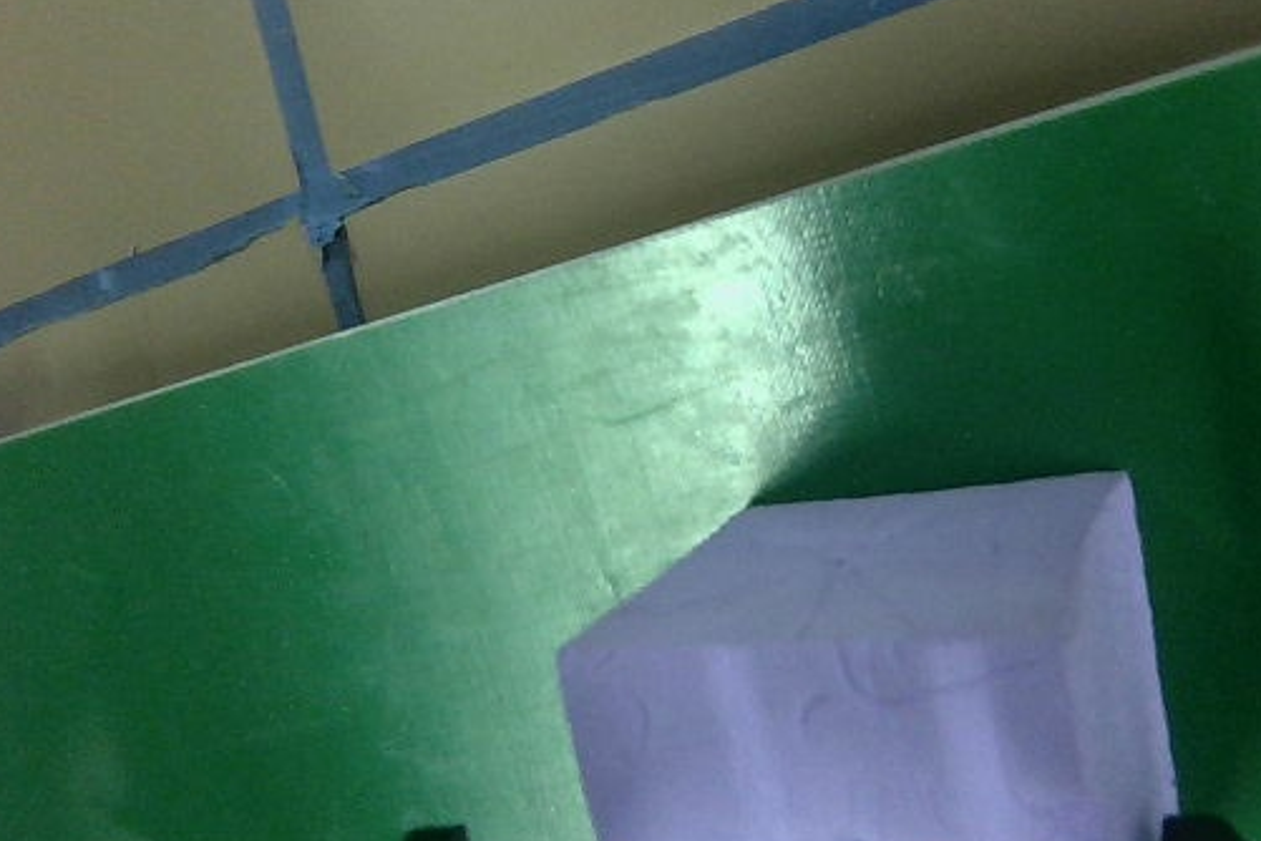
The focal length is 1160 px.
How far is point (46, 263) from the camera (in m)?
0.319
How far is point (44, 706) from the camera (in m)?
0.238
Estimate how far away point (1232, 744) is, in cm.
15.7
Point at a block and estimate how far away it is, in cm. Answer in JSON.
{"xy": [872, 744], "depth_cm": 12.0}
